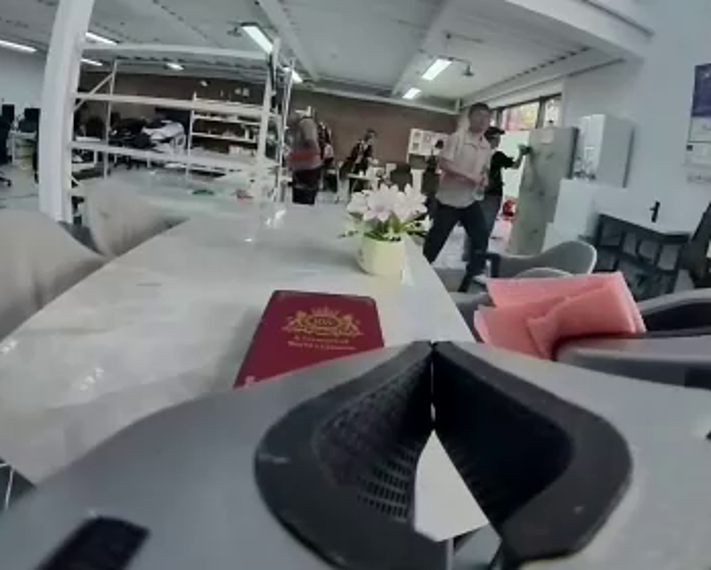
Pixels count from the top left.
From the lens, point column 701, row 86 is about one hundred nine centimetres away.
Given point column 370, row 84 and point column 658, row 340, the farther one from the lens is point column 370, row 84.
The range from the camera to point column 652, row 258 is one hundred seventy-nine centimetres.
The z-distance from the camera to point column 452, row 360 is ten centimetres.
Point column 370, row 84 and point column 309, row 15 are one hundred eighty-five centimetres apart.
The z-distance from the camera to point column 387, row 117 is four hundred seventy-three centimetres.
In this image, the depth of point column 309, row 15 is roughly two hundred ninety-six centimetres.
